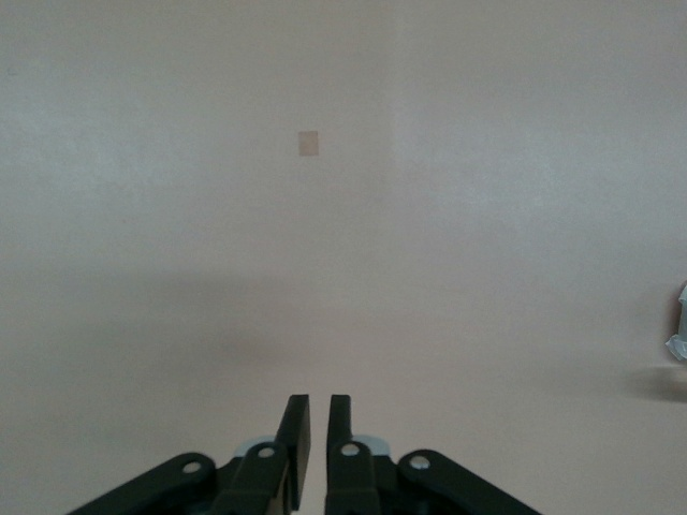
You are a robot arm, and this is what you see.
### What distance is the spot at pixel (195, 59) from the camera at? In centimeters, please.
It's 50.1 centimeters away.

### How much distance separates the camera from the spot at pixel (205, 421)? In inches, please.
Looks like 21.5 inches.

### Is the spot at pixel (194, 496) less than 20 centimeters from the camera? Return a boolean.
True

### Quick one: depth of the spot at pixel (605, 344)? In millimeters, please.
About 525 millimeters from the camera.

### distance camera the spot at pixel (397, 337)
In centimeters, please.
53.0 centimeters or so.

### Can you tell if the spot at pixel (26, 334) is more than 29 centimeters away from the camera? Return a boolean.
True

